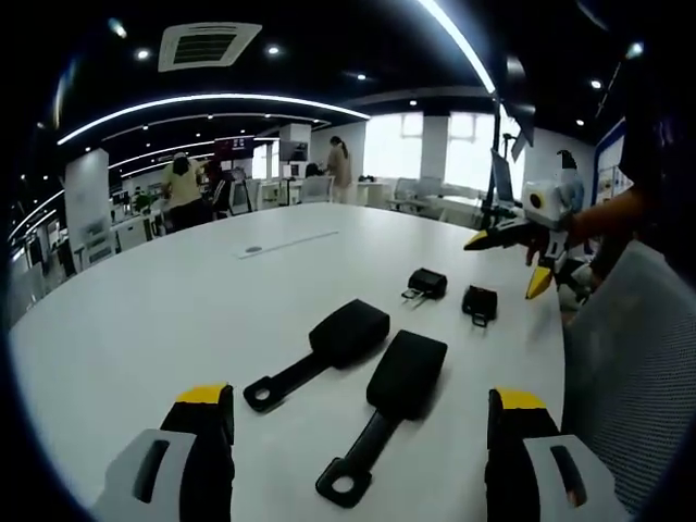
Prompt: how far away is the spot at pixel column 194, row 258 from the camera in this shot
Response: Its depth is about 44.5 centimeters.

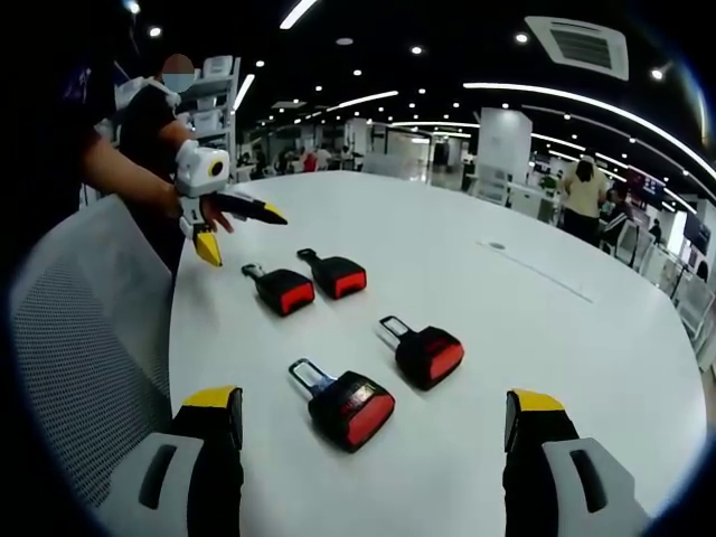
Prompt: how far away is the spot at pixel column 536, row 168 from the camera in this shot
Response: Its depth is about 420.4 centimeters.

